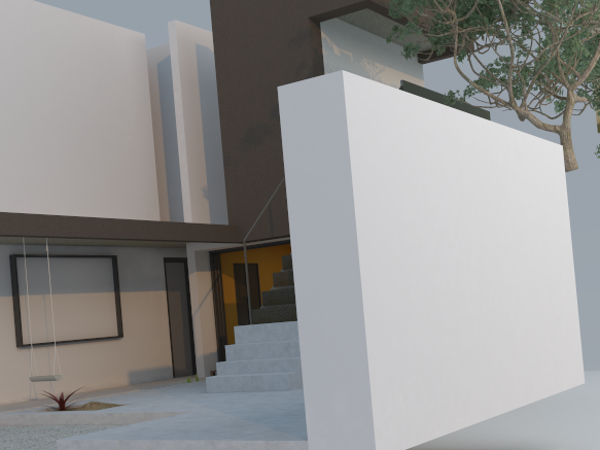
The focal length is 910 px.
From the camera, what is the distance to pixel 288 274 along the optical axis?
37.6 feet

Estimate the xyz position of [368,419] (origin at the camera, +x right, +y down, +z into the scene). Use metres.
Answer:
(0.41, 1.17, 5.39)

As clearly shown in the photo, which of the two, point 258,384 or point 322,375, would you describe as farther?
point 258,384

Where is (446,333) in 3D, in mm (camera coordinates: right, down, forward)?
(1030, 760, 6345)

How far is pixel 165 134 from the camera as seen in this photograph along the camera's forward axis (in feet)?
53.1

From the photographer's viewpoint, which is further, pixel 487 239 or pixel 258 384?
pixel 258 384

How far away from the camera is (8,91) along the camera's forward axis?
13061mm

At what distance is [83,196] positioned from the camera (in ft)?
45.8

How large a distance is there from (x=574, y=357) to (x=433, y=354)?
308 centimetres

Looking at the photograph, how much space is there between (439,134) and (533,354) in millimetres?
2300

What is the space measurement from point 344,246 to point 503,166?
2.64 metres

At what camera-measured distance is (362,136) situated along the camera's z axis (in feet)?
18.7

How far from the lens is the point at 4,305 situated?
12.5 metres

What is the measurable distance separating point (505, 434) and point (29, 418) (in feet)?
17.3

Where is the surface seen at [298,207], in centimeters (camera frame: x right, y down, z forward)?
(-1, -11, 572)

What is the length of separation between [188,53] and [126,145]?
1.86 m

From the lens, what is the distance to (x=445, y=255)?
6.48 meters

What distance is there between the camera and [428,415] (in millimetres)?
5975

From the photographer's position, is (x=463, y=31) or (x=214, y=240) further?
(x=214, y=240)

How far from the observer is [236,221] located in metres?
13.8

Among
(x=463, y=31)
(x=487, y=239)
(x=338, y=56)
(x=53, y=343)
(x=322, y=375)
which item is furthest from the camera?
(x=338, y=56)

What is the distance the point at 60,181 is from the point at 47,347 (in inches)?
97.4

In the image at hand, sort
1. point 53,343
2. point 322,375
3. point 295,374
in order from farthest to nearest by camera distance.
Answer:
point 53,343
point 295,374
point 322,375
